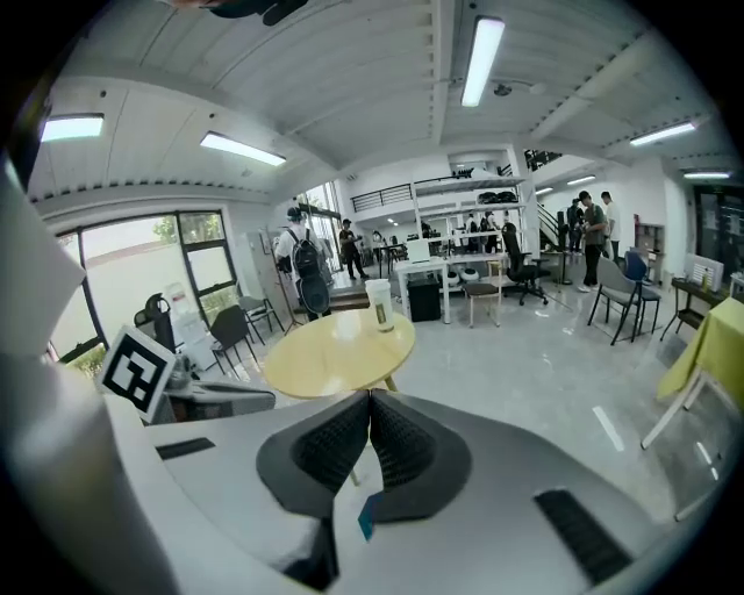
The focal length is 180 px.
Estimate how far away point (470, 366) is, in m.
1.31
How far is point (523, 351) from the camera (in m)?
1.27
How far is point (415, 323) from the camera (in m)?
2.23
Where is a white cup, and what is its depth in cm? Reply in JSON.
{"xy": [378, 288], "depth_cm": 60.0}
